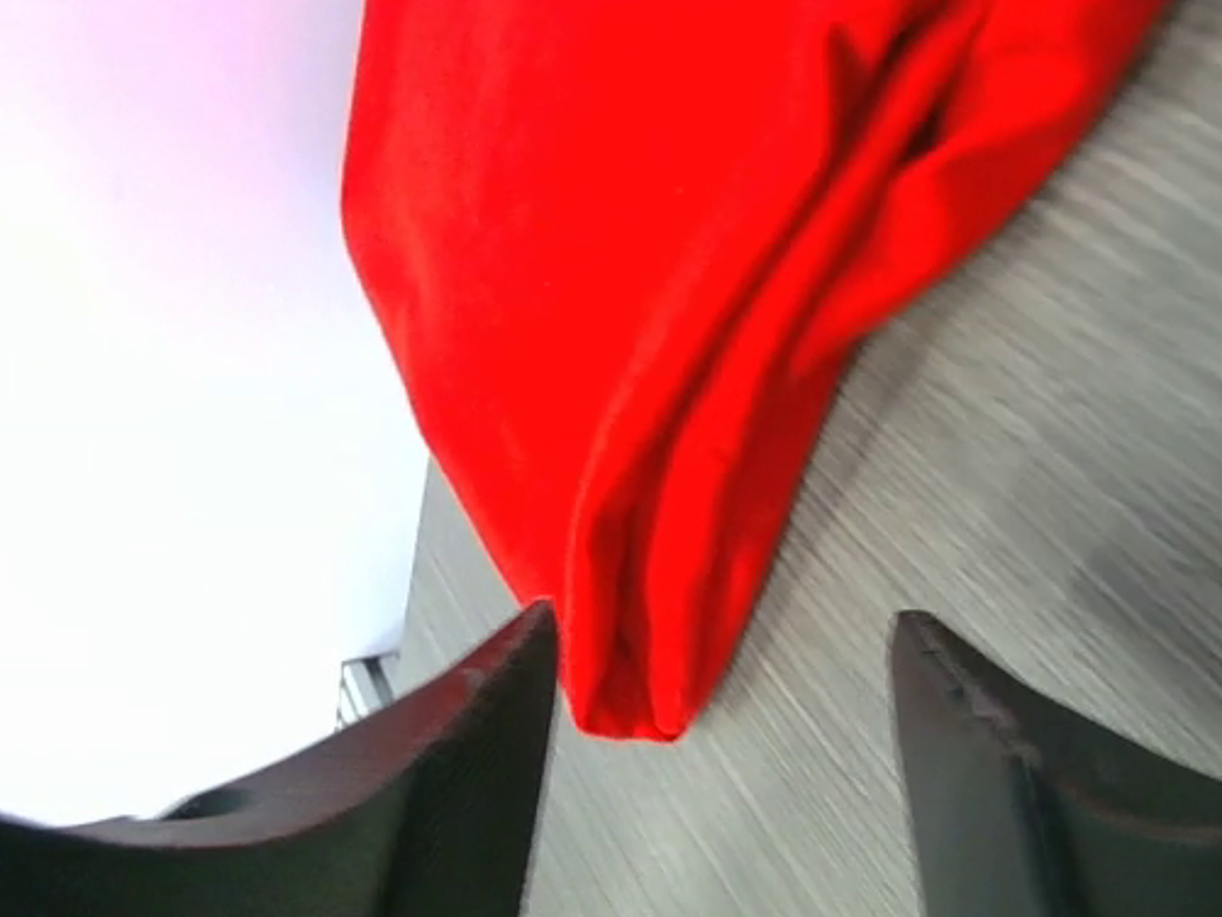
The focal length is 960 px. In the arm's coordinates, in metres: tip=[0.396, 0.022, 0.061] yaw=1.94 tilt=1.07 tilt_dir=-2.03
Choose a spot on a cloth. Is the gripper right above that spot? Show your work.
Cloth: pixel (657, 164)
Going straight down, the gripper lands at: (936, 585)
Gap right in the image ≈ -0.048 m
Gap up in the image ≈ 0.080 m
Image right, in the arm's axes = (cos(yaw), sin(yaw)) = (cos(1.94), sin(1.94)) = (-0.361, 0.933)
Image up, in the arm's axes = (-sin(yaw), cos(yaw)) = (-0.933, -0.361)
Move = gap right * image right + gap up * image up = -0.048 * (-0.361, 0.933) + 0.080 * (-0.933, -0.361) = (-0.057, -0.074) m
Target = tip + move = (0.396, 0.022) + (-0.057, -0.074) = (0.339, -0.052) m
Length of the move = sqrt((-0.057)^2 + (-0.074)^2) = 0.093 m
Lined up (within 0.02 m)? 0.093 >= 0.02, so no
